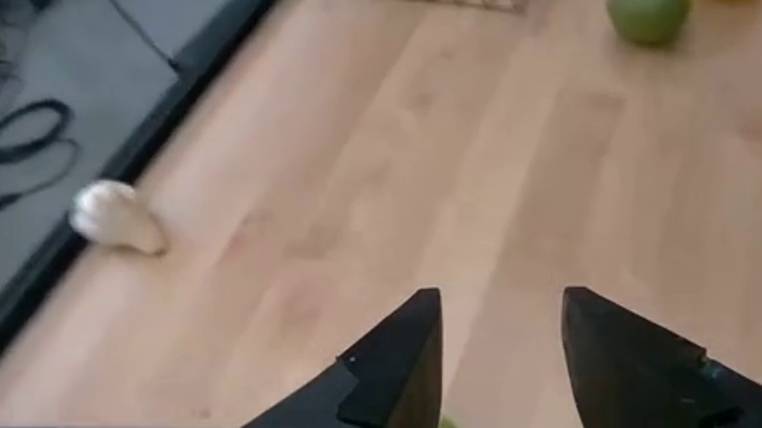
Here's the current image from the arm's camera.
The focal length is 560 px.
The arm's lateral step to align the jaws with the bulb at (112,219) is 24.2cm left.
From the viewpoint of this photo, the bulb at (112,219) is 38.0cm away.
